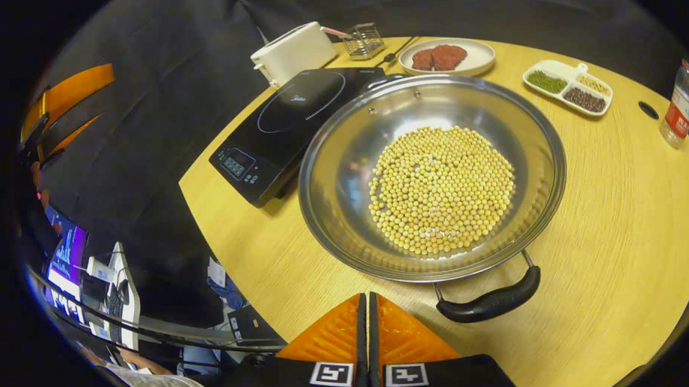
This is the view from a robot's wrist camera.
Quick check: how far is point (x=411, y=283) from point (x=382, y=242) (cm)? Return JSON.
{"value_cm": 5.8}
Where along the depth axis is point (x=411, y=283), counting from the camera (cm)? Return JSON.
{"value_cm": 22.2}
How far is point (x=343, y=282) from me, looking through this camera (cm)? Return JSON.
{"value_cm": 25.3}
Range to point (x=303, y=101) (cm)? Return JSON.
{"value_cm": 41.8}
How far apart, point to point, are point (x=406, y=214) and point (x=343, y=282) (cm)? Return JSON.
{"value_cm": 11.2}
